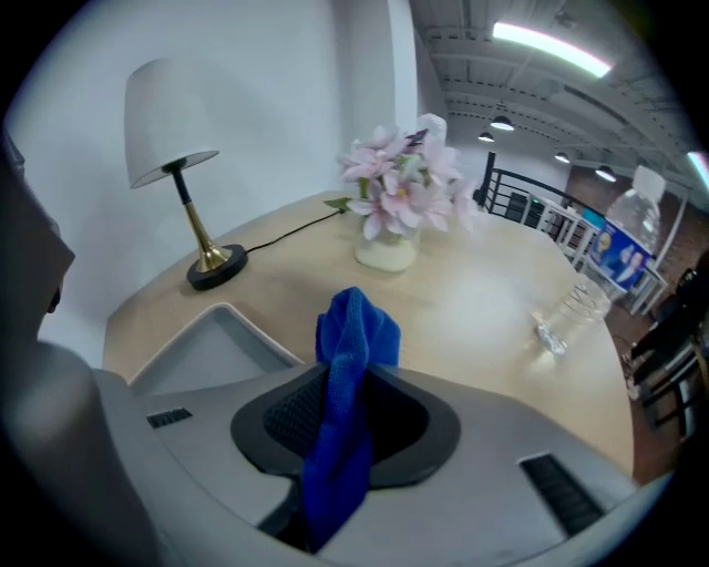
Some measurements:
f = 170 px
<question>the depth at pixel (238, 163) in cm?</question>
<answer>41.5</answer>
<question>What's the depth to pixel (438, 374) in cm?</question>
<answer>13.6</answer>
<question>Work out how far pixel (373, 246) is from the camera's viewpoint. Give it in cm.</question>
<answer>23.6</answer>
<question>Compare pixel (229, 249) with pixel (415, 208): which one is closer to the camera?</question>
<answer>pixel (415, 208)</answer>
